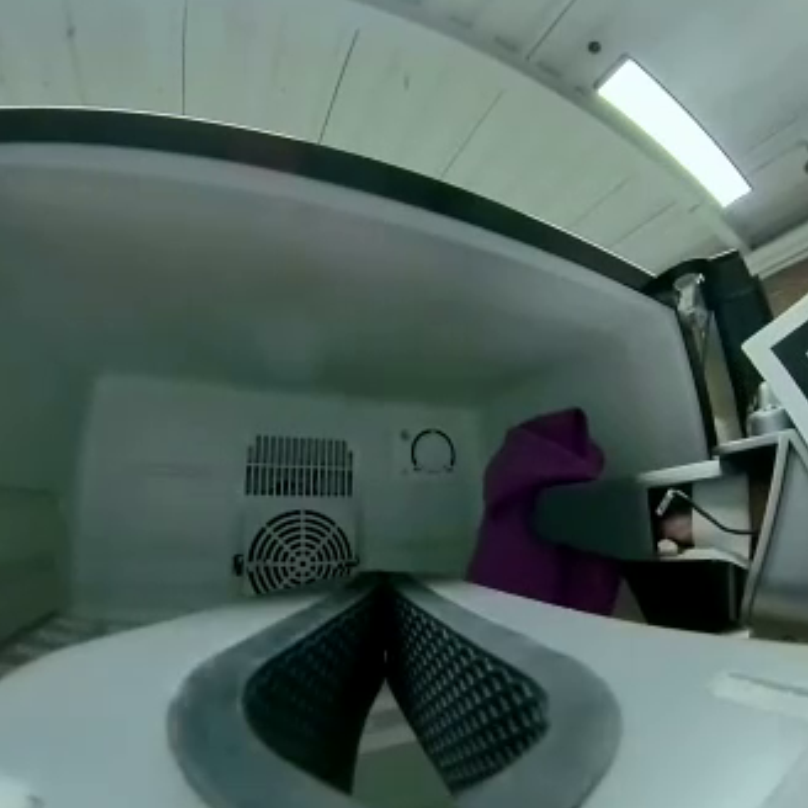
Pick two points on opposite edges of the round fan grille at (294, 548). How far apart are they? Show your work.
Actual size ≈ 7.9 cm
Edge pixels: (247, 558), (349, 538)
Size in the image = sqrt((349 - 247)^2 + (558 - 538)^2) = 104 px
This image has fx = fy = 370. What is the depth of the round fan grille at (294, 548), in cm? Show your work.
Depth = focal length * actual size / size in the image = 370 * 7.9 / 104 = 28.1 cm
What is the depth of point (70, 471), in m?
0.215
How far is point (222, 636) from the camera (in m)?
0.064
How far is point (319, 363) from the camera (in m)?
0.244
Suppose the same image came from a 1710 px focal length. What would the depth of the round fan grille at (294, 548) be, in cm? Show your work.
Depth = focal length * actual size / size in the image = 1710 * 7.9 / 104 = 129.9 cm
